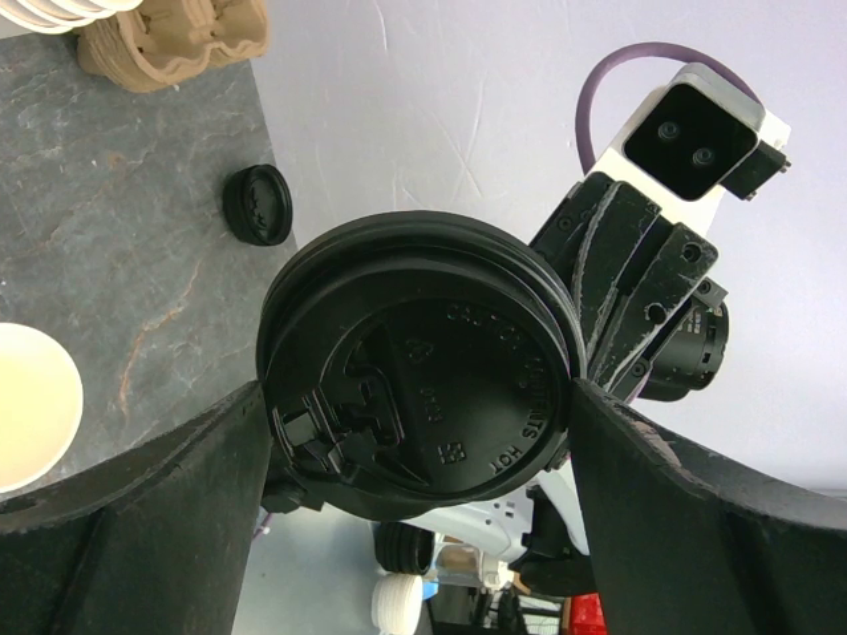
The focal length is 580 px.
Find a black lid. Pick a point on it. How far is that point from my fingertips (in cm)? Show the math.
Where the fingertips would meet: at (417, 392), depth ≈ 14.9 cm
Black lid: at (256, 193), depth ≈ 65.7 cm
Forward = object depth - fingertip depth = 65.7 - 14.9 = 50.8 cm
Right of the fingertips ≈ -19.1 cm
Down from the fingertips ≈ -16.5 cm
Total distance = √(forward² + right² + down²) = √(50.8² + (-19.1)² + (-16.5)²) = 56.7 cm
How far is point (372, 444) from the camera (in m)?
0.15
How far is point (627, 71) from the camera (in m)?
0.63
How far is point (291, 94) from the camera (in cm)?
74.7
